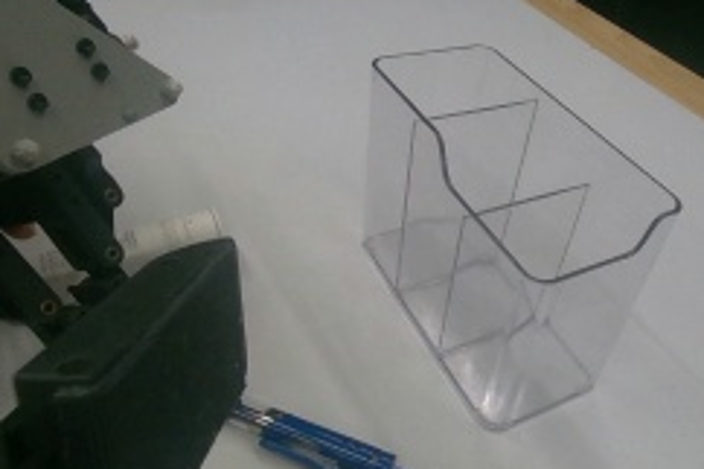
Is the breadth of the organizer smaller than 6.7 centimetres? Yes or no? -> No
